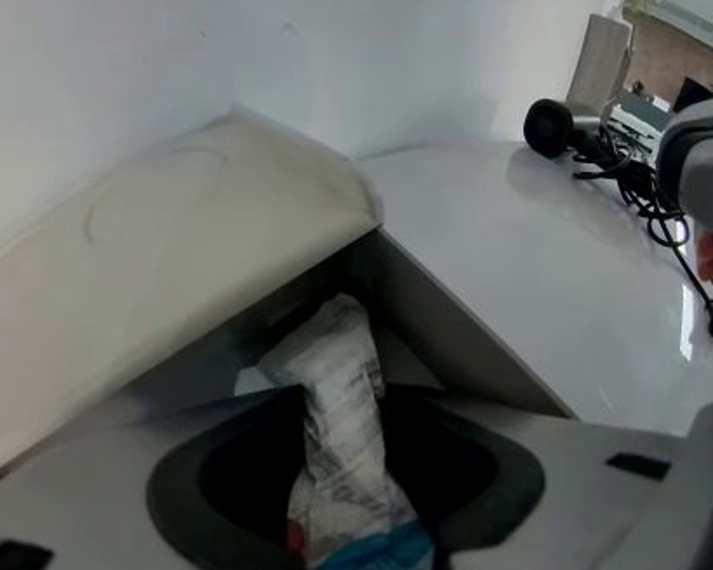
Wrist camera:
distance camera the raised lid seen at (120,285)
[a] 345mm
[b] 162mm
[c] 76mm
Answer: [c]
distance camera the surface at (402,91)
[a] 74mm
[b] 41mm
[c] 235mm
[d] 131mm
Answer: [c]
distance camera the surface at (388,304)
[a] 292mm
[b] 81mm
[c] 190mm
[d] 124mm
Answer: [d]
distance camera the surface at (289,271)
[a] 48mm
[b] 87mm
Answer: [b]
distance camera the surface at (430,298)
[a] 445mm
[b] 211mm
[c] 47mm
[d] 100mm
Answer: [d]
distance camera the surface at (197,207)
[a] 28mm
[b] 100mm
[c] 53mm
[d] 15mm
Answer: [b]
